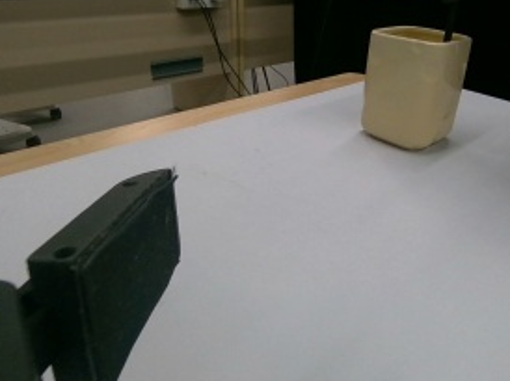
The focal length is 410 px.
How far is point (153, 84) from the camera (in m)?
1.47
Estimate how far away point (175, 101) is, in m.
2.12
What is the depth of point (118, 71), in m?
1.37
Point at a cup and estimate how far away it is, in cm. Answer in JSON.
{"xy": [416, 73], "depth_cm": 37.1}
